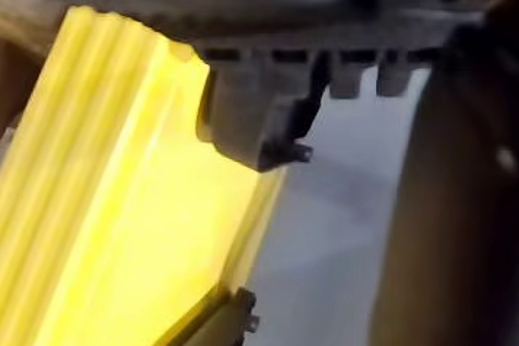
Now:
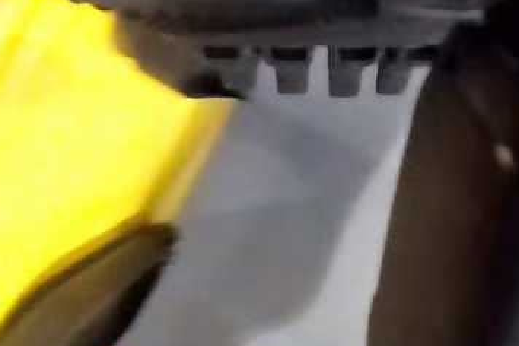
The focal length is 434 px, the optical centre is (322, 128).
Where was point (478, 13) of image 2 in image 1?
on the gripper
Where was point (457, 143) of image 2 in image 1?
on the gripper
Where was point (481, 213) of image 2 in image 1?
on the gripper
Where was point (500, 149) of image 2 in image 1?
on the gripper
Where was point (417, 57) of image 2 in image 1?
on the gripper
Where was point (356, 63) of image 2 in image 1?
on the gripper
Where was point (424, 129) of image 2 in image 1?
on the gripper
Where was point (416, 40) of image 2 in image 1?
on the gripper
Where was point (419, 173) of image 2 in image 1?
on the gripper
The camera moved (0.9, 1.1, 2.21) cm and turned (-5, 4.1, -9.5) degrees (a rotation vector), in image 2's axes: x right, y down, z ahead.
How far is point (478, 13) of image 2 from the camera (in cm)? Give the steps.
Same point in image 1: it moves with the camera, so can't triangulate
Depth ≈ 6.2 cm
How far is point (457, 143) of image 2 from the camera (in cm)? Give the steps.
Same point in image 1: it moves with the camera, so can't triangulate
Depth ≈ 6.0 cm
